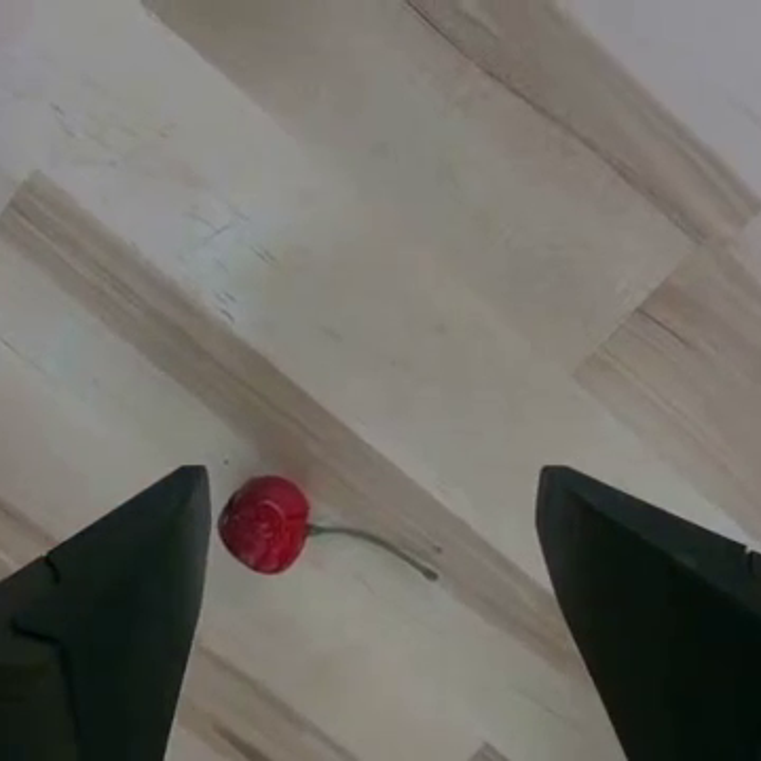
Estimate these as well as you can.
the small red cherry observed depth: 160 millimeters
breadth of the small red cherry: 20 millimeters
